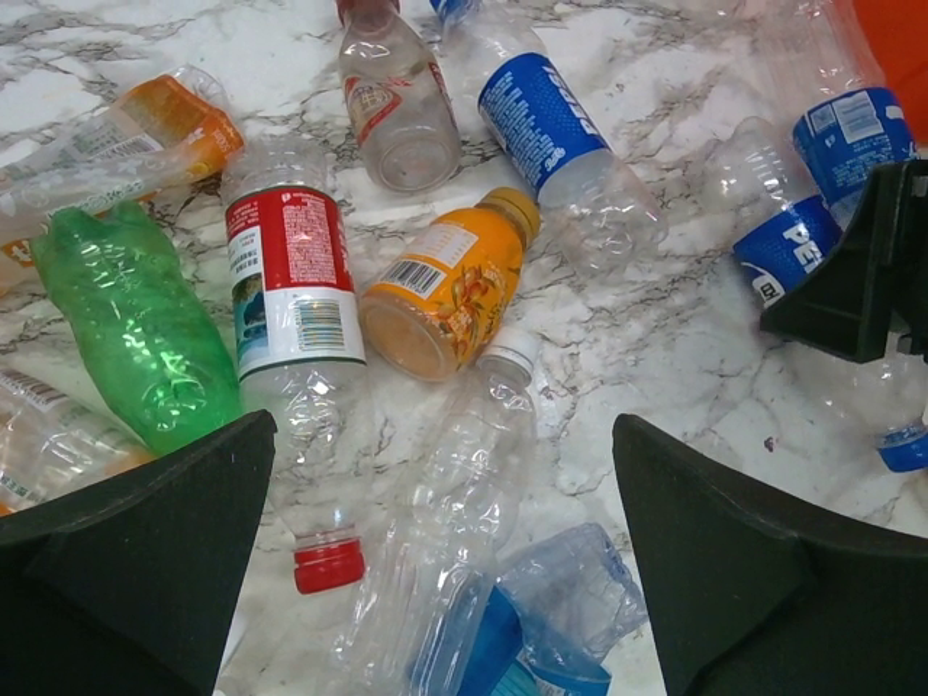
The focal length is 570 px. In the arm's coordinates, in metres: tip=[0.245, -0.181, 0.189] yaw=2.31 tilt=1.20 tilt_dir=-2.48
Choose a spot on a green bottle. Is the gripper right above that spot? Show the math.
Green bottle: pixel (155, 355)
Spot straight below the gripper: (393, 487)
Offset right in the image: about -0.113 m
Offset up in the image: about 0.051 m
Image right, in the arm's axes = (cos(yaw), sin(yaw)) = (cos(2.31), sin(2.31)) = (-0.674, 0.739)
Image up, in the arm's axes = (-sin(yaw), cos(yaw)) = (-0.739, -0.674)
Move = offset right * image right + offset up * image up = -0.113 * (-0.674, 0.739) + 0.051 * (-0.739, -0.674) = (0.038, -0.118) m
Goal = tip + move = (0.245, -0.181) + (0.038, -0.118) = (0.283, -0.299) m
Length of the move = sqrt(0.038^2 + (-0.118)^2) = 0.124 m
Lined up (within 0.02 m)? 0.124 >= 0.02, so no
